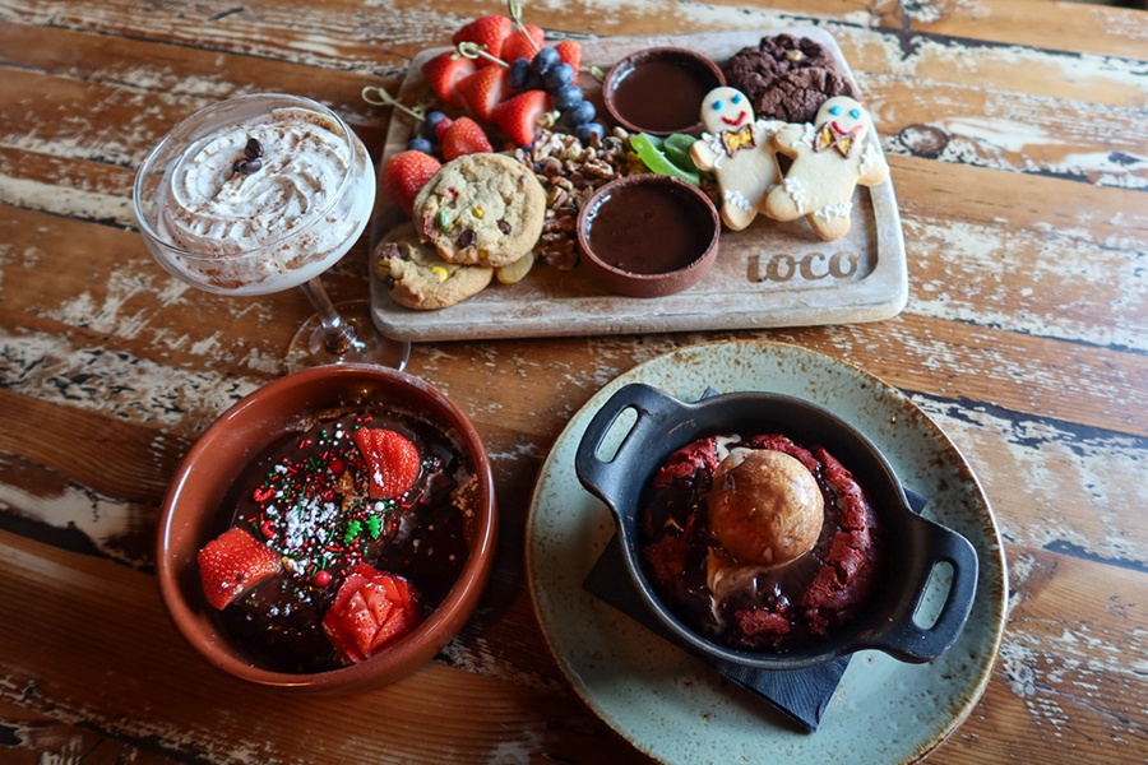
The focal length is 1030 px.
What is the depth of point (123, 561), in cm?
61.1
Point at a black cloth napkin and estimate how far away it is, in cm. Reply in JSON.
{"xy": [760, 684], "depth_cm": 51.0}
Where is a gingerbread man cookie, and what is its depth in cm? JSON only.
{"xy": [827, 167], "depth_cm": 67.5}
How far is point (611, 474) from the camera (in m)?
0.513
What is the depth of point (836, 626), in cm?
49.8
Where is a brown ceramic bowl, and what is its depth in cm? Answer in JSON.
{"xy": [248, 444], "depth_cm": 60.7}
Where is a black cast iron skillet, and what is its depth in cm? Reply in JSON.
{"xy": [804, 429], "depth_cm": 54.5}
